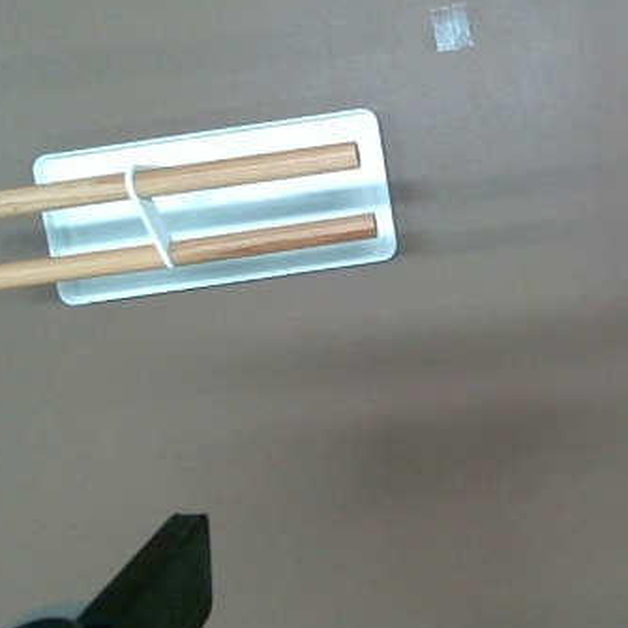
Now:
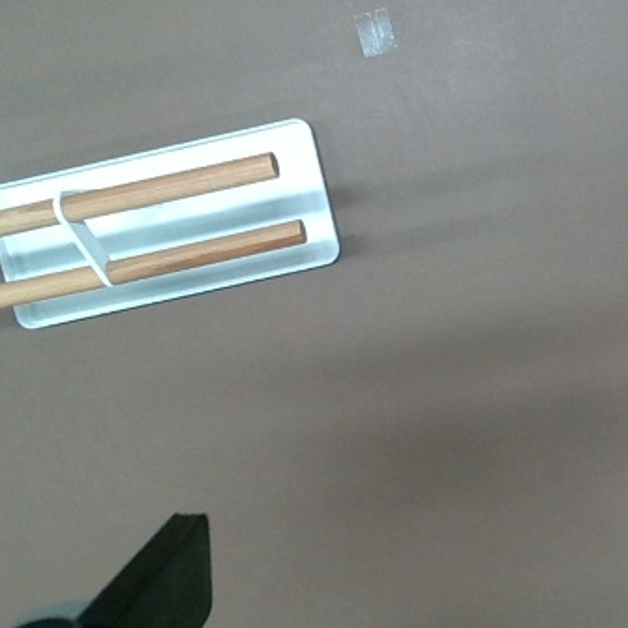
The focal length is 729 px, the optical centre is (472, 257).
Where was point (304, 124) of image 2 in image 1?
[371, 115]
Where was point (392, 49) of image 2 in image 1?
[467, 46]
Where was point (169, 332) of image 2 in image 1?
[214, 319]
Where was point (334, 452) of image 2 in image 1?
[373, 454]
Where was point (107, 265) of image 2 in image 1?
[170, 245]
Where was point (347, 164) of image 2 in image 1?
[411, 159]
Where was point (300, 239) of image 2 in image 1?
[372, 232]
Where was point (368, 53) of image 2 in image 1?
[442, 48]
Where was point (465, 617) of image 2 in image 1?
out of view
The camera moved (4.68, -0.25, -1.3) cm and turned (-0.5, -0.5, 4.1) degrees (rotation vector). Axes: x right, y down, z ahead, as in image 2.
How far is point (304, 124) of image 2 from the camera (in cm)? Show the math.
Match in image 1: (371, 115)
Lens distortion: small
Without the rotation = (371, 115) rotated by (0.5, 0.5, -4.1) degrees = (367, 116)
Shift in x = 367 - 304 = 63 px
Pixels from centre = 367 - 472 = -105 px
Depth = (focal length * move right - pixels from centre * move ahead) / shift = (729 * 4.68 - (-105) * (-1.3)) / 63 = (3411.72 - 136.5) / 63 = 3275.22 / 63 = 52.0 cm
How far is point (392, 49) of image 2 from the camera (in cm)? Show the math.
Match in image 1: (467, 46)
Lens distortion: small
Without the rotation = (467, 46) rotated by (0.5, 0.5, -4.1) degrees = (458, 40)
Shift in x = 458 - 392 = 66 px
Pixels from centre = 458 - 472 = -14 px
Depth = (focal length * move right - pixels from centre * move ahead) / shift = (729 * 4.68 - (-14) * (-1.3)) / 66 = (3411.72 - 18.2) / 66 = 3393.52 / 66 = 51.4 cm
